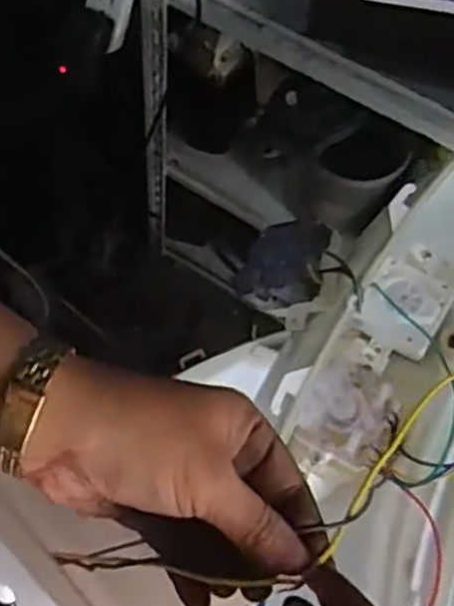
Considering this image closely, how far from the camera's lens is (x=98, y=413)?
270 mm

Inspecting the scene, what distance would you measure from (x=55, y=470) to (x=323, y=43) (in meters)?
0.474

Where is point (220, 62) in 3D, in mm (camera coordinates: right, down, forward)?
(-9, -296, 905)

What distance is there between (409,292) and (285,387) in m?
0.138

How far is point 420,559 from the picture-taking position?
0.469 metres

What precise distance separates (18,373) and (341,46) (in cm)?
47.3

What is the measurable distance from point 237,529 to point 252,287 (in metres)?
0.231

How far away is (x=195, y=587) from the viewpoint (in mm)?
314

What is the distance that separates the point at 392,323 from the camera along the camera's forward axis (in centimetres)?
52.6

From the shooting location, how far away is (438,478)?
0.478 metres

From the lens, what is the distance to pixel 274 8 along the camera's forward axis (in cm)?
64.3

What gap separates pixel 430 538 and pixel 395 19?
39.8cm

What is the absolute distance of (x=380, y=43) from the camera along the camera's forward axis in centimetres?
62.8

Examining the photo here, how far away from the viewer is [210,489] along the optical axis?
0.284 metres

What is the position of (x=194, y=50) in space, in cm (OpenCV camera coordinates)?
(-4.0, -30.6, 89.0)

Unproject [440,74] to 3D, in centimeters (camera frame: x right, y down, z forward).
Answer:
(17.9, -19.4, 63.7)

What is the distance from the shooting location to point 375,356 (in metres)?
0.531
